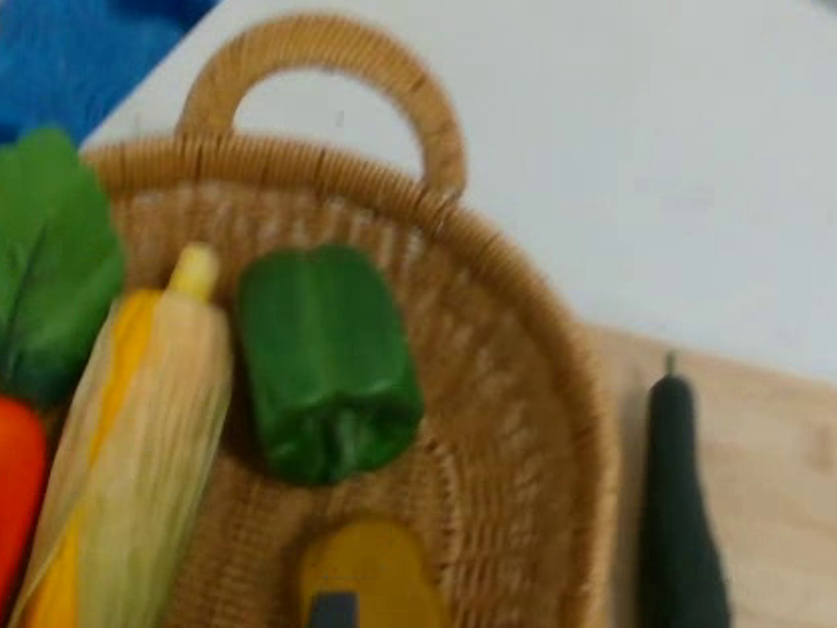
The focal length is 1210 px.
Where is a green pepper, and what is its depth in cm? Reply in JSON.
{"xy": [337, 401], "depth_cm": 43.8}
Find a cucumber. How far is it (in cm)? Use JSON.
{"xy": [687, 624], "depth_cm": 45.1}
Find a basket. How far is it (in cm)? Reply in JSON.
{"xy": [508, 478], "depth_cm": 48.5}
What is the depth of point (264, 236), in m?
0.497
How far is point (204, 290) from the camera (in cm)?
47.5
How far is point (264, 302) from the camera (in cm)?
45.4
